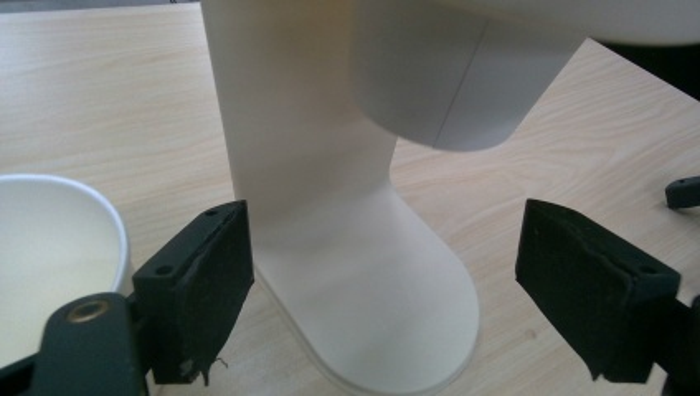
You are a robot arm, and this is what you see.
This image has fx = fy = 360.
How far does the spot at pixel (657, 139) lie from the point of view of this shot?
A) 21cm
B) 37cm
B) 37cm
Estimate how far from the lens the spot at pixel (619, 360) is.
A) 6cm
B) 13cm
A) 6cm
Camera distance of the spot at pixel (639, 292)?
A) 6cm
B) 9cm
A) 6cm
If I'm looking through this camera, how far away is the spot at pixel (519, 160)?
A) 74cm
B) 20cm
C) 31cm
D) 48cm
C) 31cm
